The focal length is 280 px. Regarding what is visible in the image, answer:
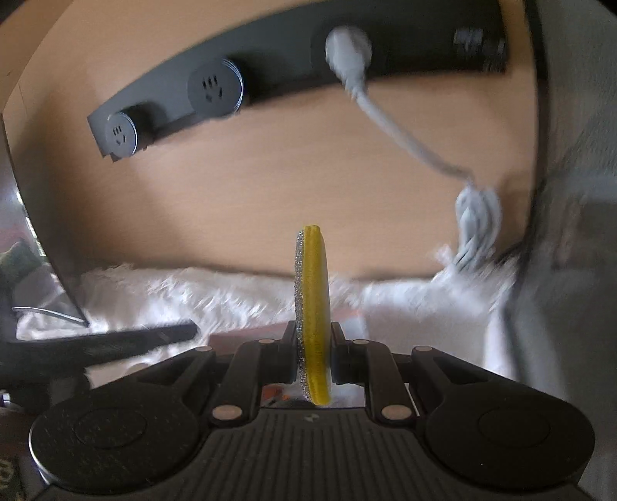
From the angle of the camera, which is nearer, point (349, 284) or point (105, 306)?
point (349, 284)

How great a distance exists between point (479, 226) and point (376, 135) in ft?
0.43

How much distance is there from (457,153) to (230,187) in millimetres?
260

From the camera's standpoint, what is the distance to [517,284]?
22.4 centimetres

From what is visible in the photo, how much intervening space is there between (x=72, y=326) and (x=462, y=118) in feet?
2.54

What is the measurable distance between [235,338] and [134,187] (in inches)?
10.56

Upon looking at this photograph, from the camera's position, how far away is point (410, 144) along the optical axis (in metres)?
0.18

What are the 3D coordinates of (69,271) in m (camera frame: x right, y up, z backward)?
(-0.516, -0.025, -0.454)

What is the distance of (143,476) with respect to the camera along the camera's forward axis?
0.03m

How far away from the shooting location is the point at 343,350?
92mm

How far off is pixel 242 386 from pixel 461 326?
1.022ft

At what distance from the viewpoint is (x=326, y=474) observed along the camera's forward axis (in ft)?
0.13

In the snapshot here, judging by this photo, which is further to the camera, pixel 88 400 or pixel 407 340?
pixel 407 340

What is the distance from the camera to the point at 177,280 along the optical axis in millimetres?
391

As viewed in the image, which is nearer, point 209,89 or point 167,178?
point 209,89

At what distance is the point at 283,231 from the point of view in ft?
1.16

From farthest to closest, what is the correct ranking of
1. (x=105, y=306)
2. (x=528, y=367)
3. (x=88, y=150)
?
1. (x=105, y=306)
2. (x=88, y=150)
3. (x=528, y=367)

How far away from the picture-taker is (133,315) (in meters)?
0.43

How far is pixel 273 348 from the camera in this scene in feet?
0.30

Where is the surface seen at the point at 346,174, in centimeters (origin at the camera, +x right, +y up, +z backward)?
(3.7, 8.9, -29.2)

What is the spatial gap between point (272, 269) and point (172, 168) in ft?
0.64

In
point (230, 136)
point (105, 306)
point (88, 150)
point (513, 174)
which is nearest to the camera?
point (513, 174)

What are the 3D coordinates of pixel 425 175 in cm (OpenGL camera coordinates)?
(11.7, 8.6, -27.1)
